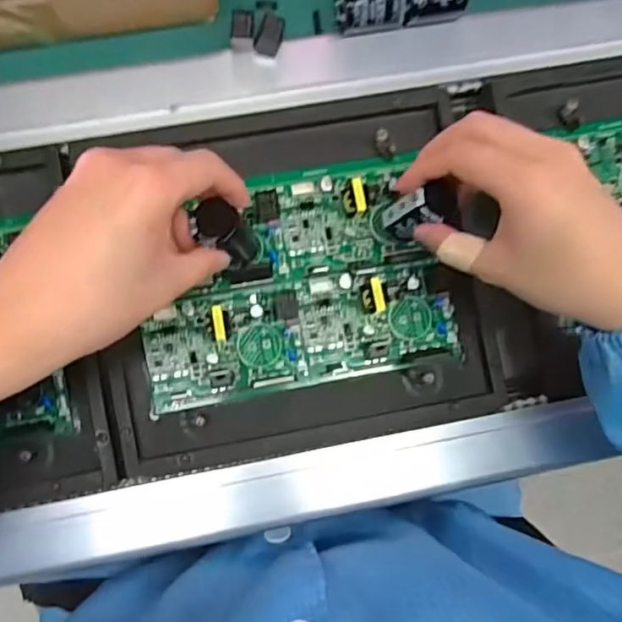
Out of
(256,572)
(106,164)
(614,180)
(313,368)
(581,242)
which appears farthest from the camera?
(614,180)

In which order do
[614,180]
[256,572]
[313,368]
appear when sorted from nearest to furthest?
[256,572]
[313,368]
[614,180]

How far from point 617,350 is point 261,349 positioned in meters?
0.21

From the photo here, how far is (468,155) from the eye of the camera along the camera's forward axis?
32.0cm

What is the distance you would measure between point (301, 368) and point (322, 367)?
0.01 meters

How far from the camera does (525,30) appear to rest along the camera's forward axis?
17.76 inches

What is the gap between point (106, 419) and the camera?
360 millimetres

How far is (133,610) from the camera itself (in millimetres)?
322

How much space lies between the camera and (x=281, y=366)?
39.0cm

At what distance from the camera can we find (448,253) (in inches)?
13.56

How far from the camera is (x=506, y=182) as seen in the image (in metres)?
0.31

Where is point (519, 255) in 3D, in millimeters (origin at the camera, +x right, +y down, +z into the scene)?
(112, -29, 320)

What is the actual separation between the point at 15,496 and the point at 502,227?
13.68 inches

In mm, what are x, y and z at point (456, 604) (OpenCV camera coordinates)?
(81, 164, 303)

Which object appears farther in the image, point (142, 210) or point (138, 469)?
point (138, 469)

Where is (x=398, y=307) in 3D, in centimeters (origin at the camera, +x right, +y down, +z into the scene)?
(6.1, -0.1, 40.8)

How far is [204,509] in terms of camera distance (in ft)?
2.25

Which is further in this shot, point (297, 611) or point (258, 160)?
point (258, 160)

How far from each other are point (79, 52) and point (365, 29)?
207 mm

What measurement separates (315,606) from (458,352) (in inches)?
7.79

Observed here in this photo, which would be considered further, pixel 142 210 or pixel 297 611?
pixel 297 611

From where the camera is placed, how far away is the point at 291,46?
424 mm
